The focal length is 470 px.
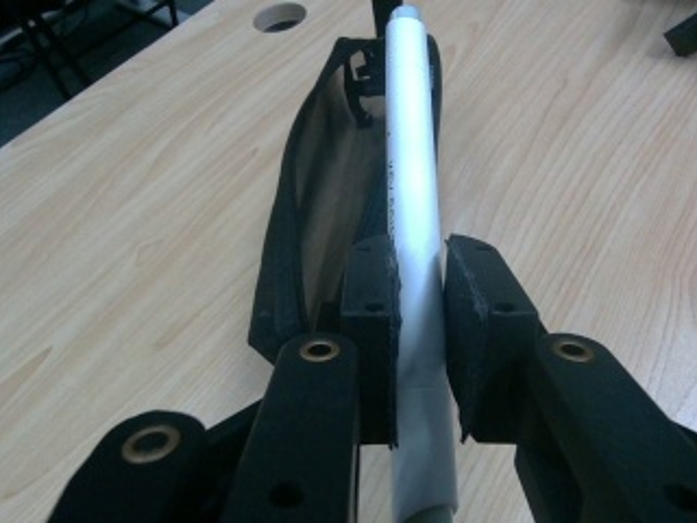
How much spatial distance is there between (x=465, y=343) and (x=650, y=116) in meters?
0.30

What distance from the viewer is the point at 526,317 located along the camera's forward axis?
7.5cm

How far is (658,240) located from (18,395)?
13.83 inches

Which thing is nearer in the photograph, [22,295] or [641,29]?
[22,295]

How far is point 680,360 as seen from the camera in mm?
210

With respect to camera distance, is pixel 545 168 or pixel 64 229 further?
pixel 64 229

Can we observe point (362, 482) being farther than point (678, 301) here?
No

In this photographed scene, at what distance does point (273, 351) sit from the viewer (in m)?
0.19

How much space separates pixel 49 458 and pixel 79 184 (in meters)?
0.19

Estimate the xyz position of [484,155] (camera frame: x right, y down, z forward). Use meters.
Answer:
(0.088, -0.068, 0.300)

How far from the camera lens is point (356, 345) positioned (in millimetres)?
76

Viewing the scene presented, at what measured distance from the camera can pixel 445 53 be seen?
0.37 m

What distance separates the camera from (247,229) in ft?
0.97

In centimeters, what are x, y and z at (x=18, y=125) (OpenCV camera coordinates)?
(-101.2, -41.8, 150.0)

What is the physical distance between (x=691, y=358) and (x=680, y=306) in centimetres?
2.8

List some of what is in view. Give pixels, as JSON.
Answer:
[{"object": "white pen", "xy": [414, 164]}]

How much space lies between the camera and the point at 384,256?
3.81 inches

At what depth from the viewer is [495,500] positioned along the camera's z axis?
19.2cm
